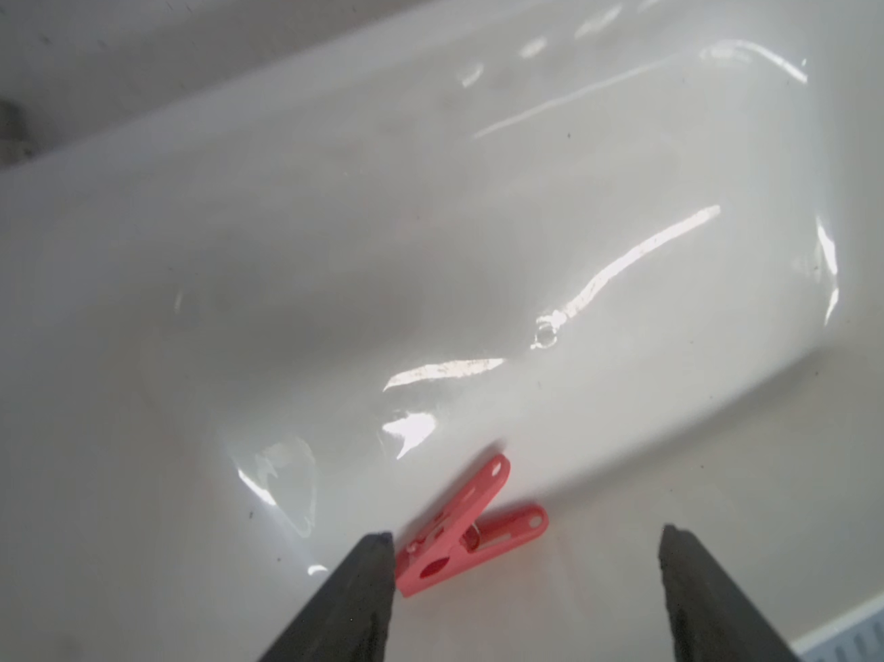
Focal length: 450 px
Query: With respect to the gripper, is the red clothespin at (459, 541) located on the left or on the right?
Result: left
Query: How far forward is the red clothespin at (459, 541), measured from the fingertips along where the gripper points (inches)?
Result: 1.8
